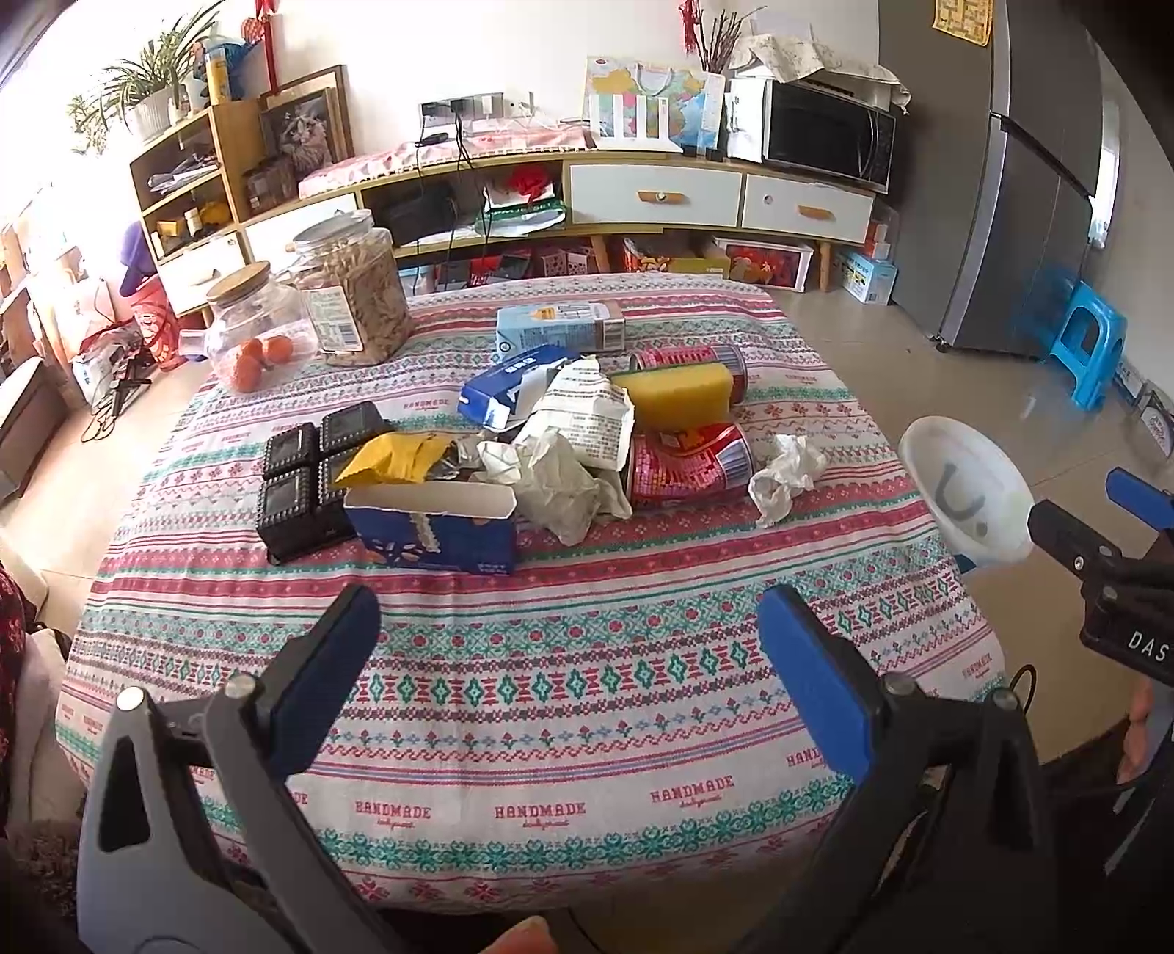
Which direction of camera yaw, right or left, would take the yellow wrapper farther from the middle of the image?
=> right
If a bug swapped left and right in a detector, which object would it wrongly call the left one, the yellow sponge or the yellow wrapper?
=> the yellow sponge
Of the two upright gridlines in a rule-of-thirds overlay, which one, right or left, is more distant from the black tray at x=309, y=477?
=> right
